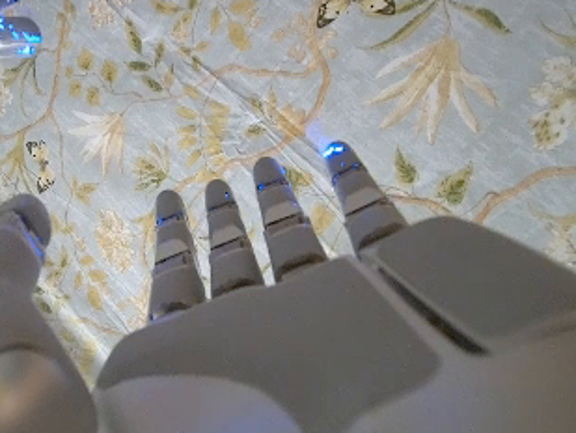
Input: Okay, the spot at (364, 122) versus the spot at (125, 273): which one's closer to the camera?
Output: spot at (364, 122)
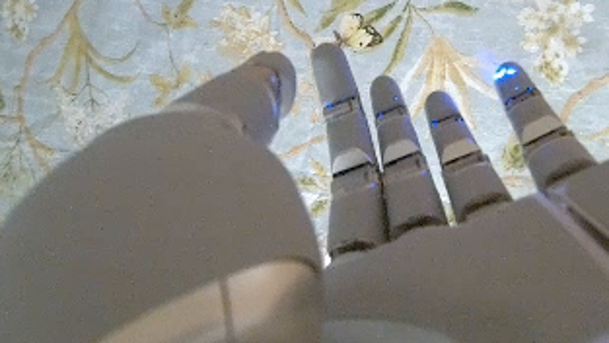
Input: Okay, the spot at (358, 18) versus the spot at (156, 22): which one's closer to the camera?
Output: spot at (358, 18)
